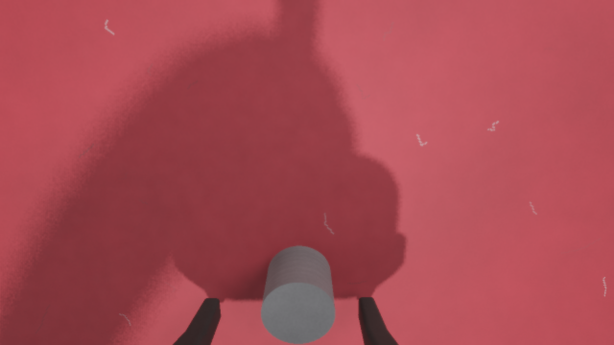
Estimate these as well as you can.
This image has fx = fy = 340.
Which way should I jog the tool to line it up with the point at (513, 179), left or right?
Right.
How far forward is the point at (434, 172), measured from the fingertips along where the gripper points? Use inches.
0.3in.
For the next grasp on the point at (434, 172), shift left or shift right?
Right.
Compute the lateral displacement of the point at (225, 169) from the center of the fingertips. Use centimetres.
Left 2.5cm.
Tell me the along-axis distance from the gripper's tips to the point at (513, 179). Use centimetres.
0.8cm.
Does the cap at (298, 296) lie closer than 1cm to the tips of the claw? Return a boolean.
False
